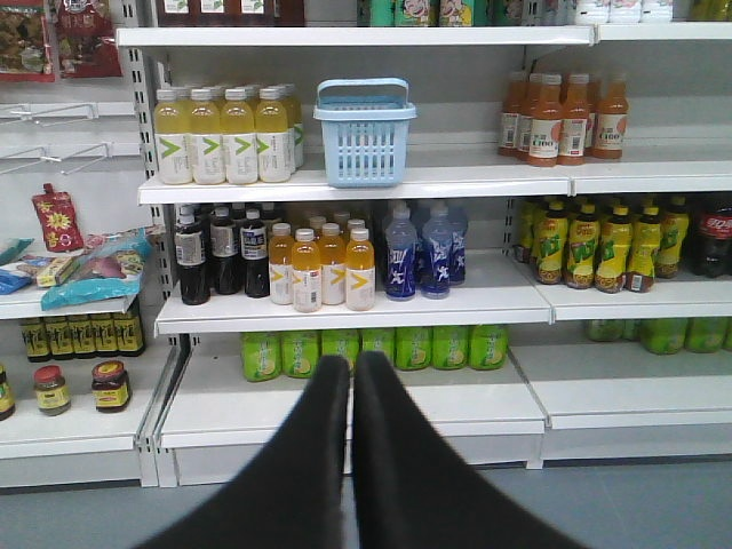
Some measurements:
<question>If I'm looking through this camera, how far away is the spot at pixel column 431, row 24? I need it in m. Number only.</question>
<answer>1.128</answer>
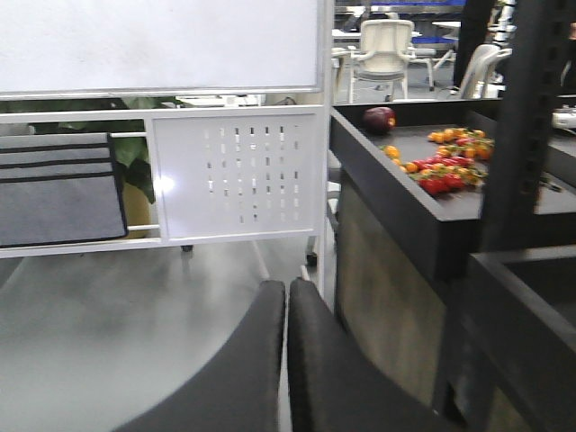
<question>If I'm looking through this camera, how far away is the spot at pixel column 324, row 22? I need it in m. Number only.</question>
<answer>1.093</answer>
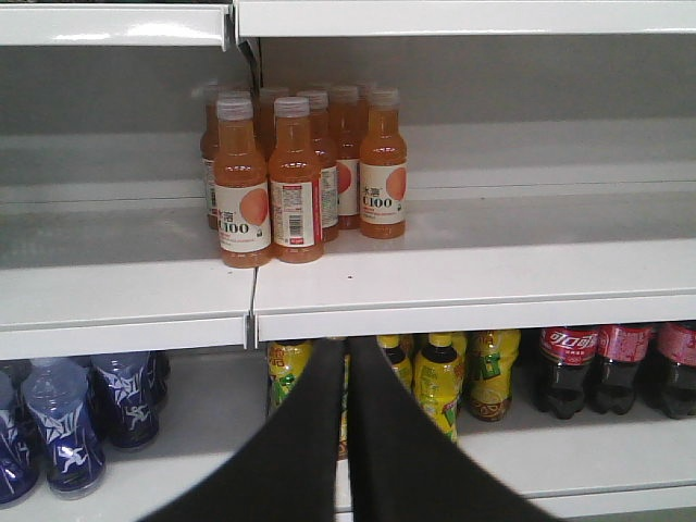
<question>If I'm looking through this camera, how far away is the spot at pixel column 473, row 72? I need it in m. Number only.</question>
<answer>0.825</answer>
